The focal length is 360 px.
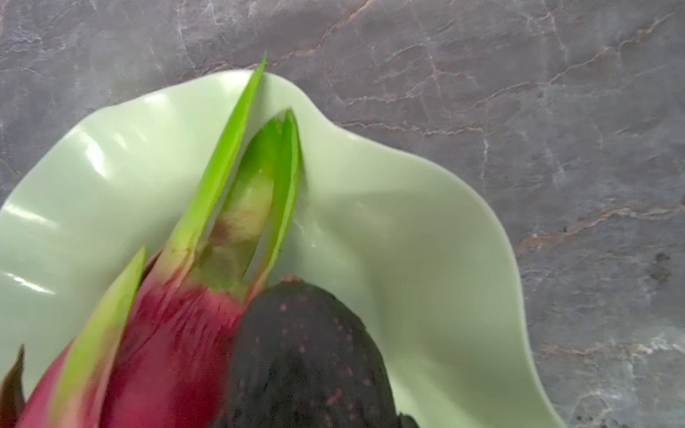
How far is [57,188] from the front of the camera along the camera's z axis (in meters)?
0.136

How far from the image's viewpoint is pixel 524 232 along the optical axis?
0.152 metres

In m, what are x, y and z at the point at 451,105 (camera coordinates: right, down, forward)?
(0.045, -0.043, 0.162)

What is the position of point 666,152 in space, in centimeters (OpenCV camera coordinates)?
(11.6, -2.0, 14.4)

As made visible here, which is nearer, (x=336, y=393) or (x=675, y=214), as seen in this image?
(x=336, y=393)

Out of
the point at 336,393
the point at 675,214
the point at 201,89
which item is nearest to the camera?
the point at 336,393

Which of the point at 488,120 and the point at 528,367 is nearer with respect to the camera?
the point at 528,367

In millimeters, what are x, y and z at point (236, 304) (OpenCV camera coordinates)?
(-39, 31, 126)

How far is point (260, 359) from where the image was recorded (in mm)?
79

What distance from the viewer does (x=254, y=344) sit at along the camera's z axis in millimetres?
82

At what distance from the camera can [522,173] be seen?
0.154 meters

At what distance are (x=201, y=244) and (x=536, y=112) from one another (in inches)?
5.45

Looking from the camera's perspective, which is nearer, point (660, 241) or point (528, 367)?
point (528, 367)

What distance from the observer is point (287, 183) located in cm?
12.0

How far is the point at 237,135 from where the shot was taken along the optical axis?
11.7cm

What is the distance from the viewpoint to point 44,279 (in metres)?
0.147

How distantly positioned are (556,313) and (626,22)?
10.6 centimetres

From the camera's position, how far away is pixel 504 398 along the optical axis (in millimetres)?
96

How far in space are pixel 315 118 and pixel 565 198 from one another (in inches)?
4.13

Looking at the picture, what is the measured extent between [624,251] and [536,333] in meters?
0.042

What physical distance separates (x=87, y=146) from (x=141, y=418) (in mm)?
99

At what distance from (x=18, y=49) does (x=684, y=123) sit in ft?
1.177

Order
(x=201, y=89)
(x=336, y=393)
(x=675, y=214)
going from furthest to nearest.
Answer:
(x=675, y=214)
(x=201, y=89)
(x=336, y=393)
